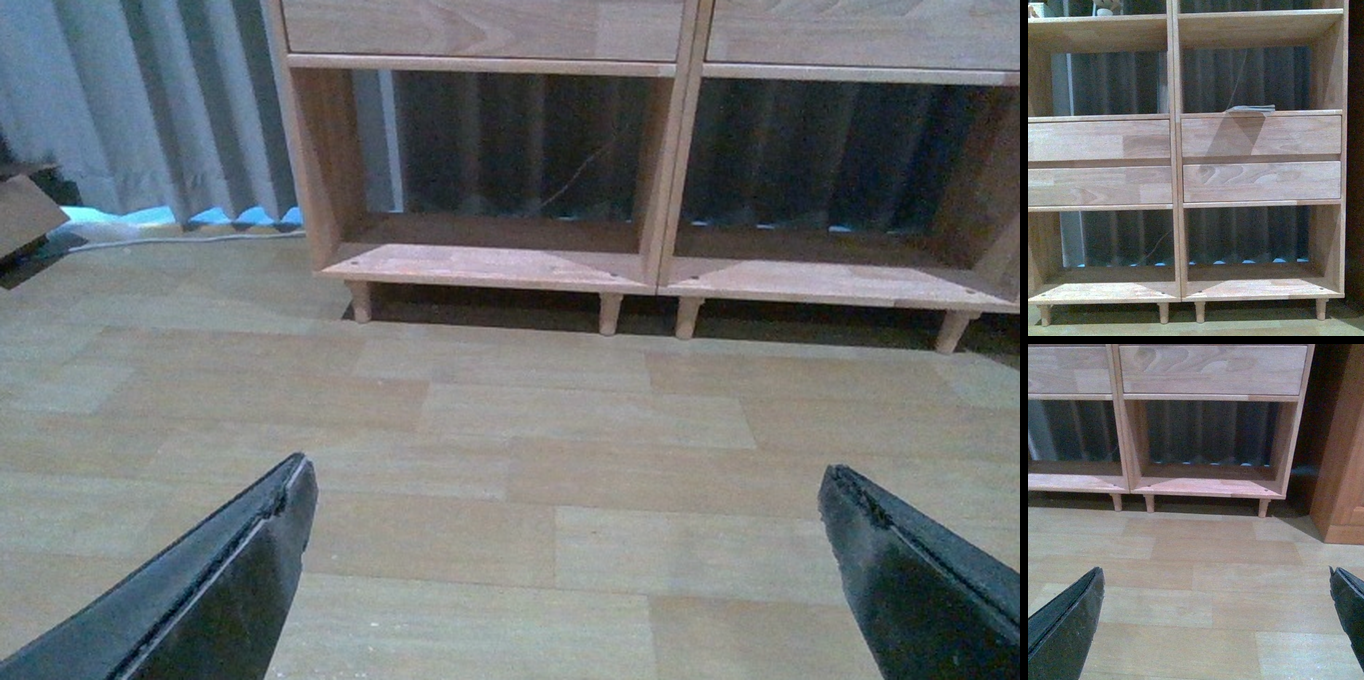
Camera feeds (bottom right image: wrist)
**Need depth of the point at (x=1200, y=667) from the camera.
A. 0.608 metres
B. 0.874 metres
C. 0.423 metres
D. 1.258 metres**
A

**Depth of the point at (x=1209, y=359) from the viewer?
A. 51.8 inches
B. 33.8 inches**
B

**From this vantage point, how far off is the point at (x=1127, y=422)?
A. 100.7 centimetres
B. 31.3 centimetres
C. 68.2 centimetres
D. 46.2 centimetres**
A

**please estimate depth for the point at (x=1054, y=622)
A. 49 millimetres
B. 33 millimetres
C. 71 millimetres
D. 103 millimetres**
C

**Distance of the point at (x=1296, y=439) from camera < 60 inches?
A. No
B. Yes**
B

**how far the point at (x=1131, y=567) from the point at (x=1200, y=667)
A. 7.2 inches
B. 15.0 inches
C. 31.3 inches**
B

